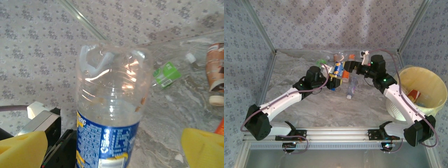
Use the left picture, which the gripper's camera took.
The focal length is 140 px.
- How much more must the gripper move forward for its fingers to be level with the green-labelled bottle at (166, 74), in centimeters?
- approximately 34.3 centimeters
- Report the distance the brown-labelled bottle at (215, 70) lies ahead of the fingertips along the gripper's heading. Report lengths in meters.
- approximately 0.254 meters
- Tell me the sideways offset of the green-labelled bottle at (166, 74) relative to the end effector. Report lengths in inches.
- 6.9 inches right
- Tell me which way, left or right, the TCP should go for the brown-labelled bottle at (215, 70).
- right
